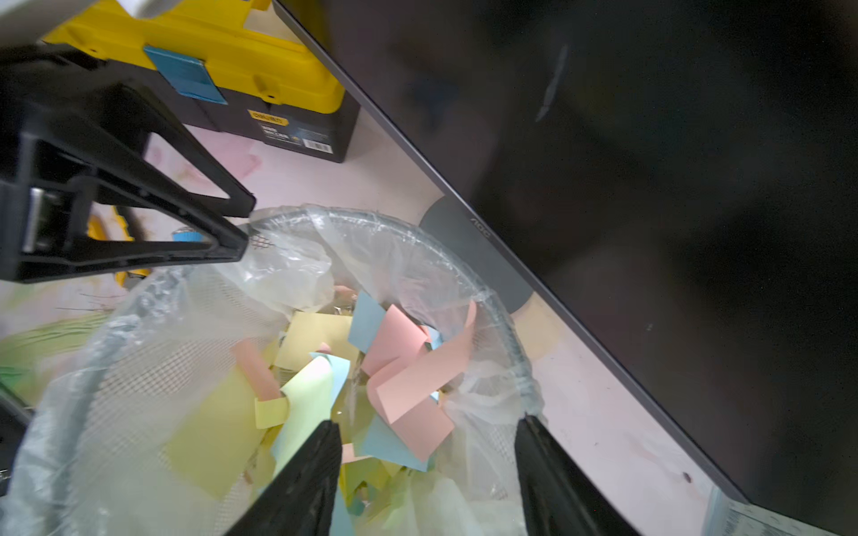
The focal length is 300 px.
[request] Tool tip moves 0.22 m along its heading. Still short of the pink note at (248, 358) afterwards?
[reply] nope
[request] How far should you strafe to line up with the pink note at (248, 358)? A rough figure will do.
[reply] To line the gripper up with the pink note at (248, 358), it needs to move 0.15 m to the left.
[request] Is the sticky note at (314, 328) on the gripper's right or left side?
[reply] To grasp the sticky note at (314, 328), the jaws have to slide left.
